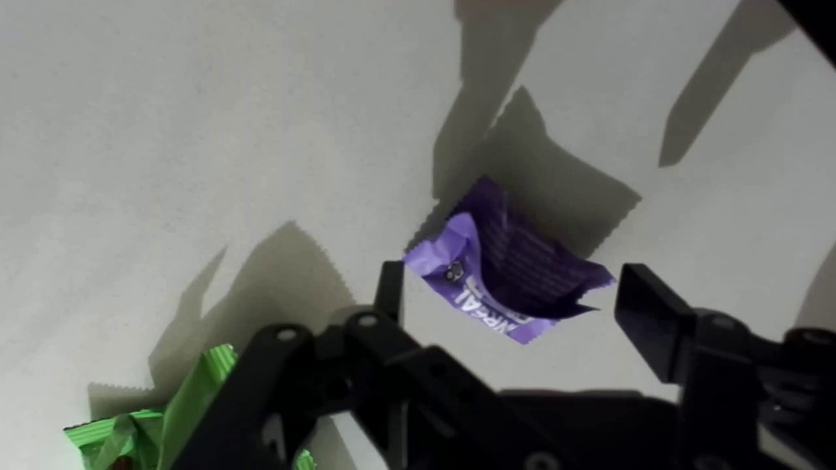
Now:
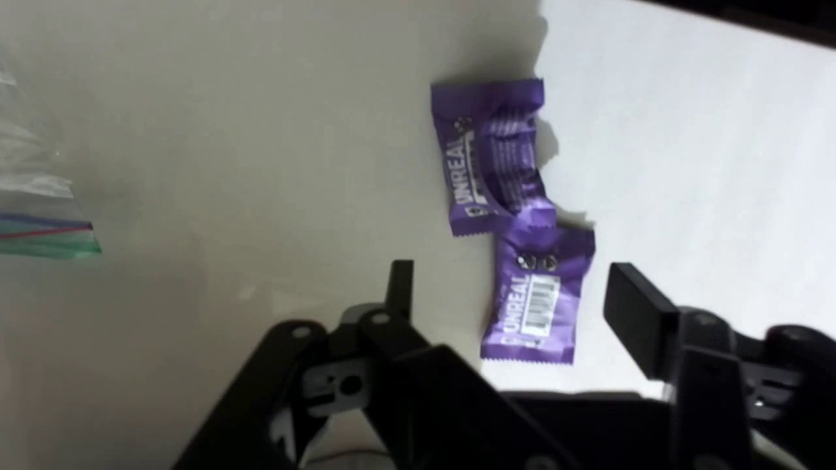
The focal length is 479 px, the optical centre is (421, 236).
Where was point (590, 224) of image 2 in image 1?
out of view
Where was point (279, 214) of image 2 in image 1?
out of view
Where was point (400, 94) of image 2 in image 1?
out of view
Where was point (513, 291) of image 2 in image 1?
out of view
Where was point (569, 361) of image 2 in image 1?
out of view
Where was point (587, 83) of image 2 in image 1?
out of view
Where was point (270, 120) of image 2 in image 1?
out of view
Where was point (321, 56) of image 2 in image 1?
out of view
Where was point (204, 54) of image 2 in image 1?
out of view
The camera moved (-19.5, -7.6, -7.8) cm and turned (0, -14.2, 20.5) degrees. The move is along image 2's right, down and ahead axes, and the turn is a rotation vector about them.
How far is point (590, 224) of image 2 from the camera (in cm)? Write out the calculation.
Same point in image 1: out of view, so can't triangulate
Depth by eye ≈ 22.7 cm
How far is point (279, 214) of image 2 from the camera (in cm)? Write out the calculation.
Same point in image 1: out of view, so can't triangulate
Depth by eye ≈ 22.7 cm
